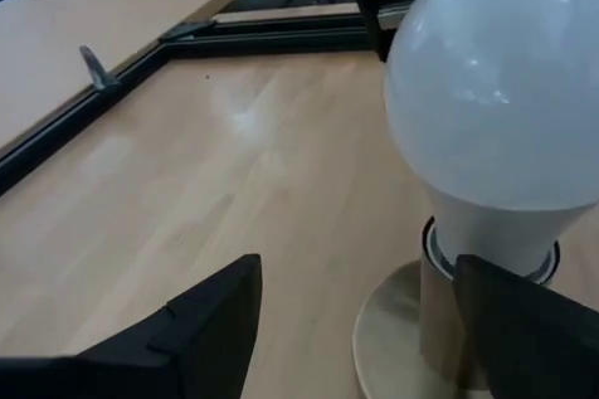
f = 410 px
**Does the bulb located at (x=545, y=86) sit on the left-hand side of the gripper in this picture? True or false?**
false

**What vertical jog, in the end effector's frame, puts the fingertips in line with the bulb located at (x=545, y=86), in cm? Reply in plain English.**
For the arm to point straight at the bulb located at (x=545, y=86), its up/down shift in the gripper's own frame is 5.0 cm up.

